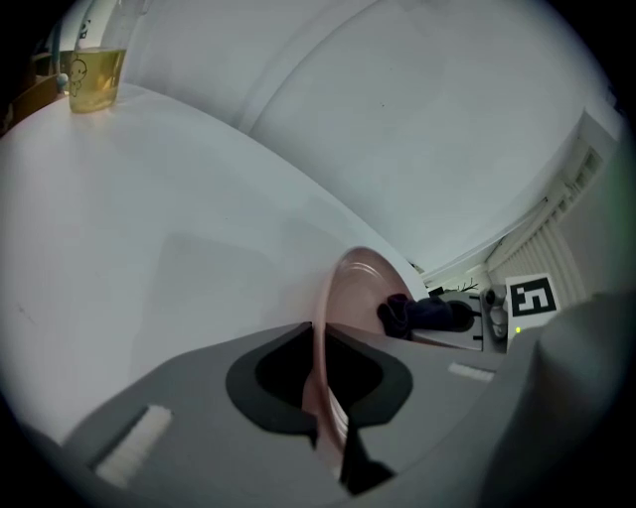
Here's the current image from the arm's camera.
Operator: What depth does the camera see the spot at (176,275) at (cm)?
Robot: 7.4 centimetres from the camera.
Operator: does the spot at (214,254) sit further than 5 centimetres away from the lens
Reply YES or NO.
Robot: YES
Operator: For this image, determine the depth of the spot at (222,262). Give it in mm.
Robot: Roughly 101 millimetres from the viewpoint.
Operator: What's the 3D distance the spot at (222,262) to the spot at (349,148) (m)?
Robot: My estimate is 0.345 metres.
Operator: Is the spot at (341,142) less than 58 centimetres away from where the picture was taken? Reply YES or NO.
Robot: YES
